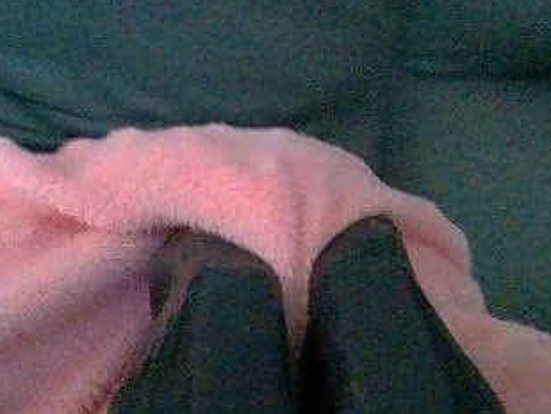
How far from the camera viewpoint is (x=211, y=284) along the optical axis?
0.245 ft

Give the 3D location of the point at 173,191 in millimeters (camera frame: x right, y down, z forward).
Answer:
(-14, -2, 97)

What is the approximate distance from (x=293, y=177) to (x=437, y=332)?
3.3 centimetres

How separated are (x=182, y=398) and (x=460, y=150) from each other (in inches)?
22.28

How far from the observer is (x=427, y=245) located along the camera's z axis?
4.39 inches

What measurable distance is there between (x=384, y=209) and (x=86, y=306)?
0.043m

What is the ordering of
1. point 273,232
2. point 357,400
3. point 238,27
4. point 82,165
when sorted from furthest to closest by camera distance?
point 238,27 > point 82,165 > point 273,232 > point 357,400

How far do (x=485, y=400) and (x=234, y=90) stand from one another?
0.503 meters

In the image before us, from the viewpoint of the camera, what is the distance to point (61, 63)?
53.8cm

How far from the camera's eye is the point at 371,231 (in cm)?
8.8

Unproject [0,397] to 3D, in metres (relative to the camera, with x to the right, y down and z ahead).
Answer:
(-0.035, 0.024, 0.092)

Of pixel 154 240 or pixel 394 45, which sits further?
pixel 394 45

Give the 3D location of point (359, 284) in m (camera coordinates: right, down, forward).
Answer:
(0.009, 0.008, 0.076)

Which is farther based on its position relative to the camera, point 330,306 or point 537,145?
point 537,145

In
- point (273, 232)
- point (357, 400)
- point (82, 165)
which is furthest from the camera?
point (82, 165)

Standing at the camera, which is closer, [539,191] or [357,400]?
[357,400]

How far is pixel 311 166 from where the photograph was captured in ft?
0.333

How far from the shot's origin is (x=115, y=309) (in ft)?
0.330

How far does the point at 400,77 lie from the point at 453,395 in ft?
1.831

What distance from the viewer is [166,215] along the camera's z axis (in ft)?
0.317

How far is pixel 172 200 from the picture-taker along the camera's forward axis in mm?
97

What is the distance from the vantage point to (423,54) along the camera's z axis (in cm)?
59.5

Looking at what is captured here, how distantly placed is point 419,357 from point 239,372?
1.7 cm
